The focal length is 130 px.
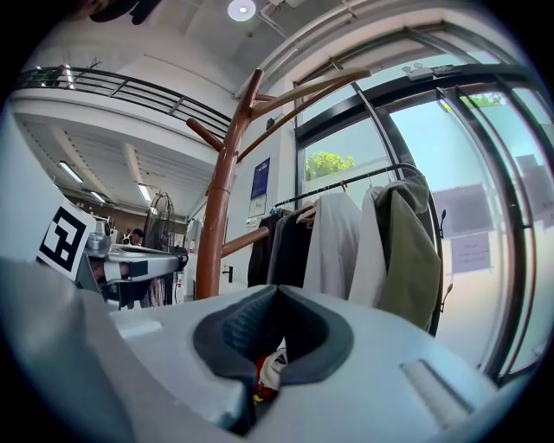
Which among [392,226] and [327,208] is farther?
[327,208]

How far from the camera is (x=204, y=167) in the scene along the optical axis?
1.657m

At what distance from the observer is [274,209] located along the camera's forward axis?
0.829 meters

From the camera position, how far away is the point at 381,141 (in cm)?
79.0

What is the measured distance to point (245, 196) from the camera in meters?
1.511

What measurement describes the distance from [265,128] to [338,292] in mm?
1943

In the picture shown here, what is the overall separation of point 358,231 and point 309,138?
4.190ft

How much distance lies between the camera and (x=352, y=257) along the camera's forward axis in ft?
1.530

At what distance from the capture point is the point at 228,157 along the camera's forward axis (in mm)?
191

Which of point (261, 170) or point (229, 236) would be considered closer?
point (261, 170)

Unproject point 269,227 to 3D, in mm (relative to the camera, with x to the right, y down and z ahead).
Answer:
(-46, 33, 746)

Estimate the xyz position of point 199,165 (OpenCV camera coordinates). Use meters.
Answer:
(-1.116, -0.809, 1.615)

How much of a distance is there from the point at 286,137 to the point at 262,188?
68.3 centimetres

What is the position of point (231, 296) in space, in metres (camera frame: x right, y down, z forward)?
(-0.031, 0.051, 0.079)

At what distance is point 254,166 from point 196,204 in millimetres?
2778

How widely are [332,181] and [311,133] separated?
0.665 m

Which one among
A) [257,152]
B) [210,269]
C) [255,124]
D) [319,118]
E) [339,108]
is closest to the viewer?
[210,269]

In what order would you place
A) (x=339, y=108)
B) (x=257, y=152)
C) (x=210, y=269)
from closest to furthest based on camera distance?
(x=210, y=269), (x=339, y=108), (x=257, y=152)

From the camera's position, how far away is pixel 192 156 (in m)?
1.434

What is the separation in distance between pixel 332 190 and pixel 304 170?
79.0 cm

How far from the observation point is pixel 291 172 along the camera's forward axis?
4.199ft

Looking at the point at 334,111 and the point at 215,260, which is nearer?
the point at 215,260

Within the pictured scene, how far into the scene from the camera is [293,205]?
105.6 centimetres
